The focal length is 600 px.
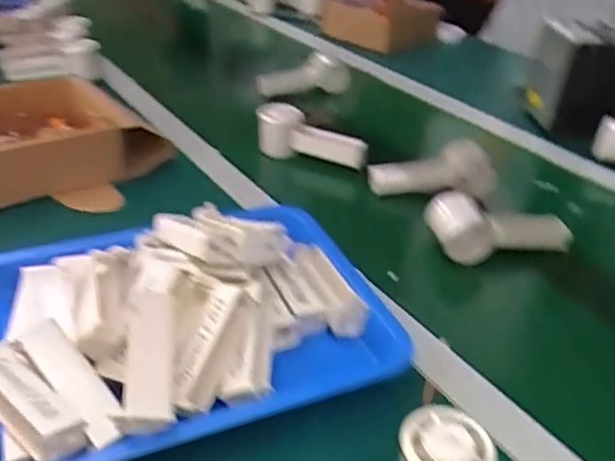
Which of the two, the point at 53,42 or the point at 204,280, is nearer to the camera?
the point at 204,280

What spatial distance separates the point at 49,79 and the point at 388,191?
1.919 ft

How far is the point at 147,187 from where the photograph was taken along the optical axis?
754mm

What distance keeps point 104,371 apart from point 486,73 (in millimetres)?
1242

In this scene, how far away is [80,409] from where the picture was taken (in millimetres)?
409

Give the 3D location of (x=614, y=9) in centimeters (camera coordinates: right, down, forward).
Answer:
(90.2, -64.9, 177.2)

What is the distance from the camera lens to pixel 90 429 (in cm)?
40.6

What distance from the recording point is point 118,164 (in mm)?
740

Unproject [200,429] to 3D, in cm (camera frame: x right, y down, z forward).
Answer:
(-7.6, 14.1, 42.8)

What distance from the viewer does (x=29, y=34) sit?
1.063 m

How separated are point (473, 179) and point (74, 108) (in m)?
0.579

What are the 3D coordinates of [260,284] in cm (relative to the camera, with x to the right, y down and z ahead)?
(-4.1, 4.7, 52.4)

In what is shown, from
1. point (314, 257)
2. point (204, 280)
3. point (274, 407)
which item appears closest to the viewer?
point (274, 407)

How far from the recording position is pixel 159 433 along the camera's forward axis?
41.6 cm

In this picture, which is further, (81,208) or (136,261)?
(81,208)

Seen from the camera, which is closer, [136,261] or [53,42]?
[136,261]

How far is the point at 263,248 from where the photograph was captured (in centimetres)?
55.8

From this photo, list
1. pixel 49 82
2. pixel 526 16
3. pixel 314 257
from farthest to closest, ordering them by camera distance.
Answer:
pixel 526 16
pixel 49 82
pixel 314 257

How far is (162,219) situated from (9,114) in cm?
35.1

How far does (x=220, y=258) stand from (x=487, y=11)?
1.428 meters

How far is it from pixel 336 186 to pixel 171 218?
33.3 cm

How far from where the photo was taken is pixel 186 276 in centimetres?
51.5

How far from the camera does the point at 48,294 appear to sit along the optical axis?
485 mm
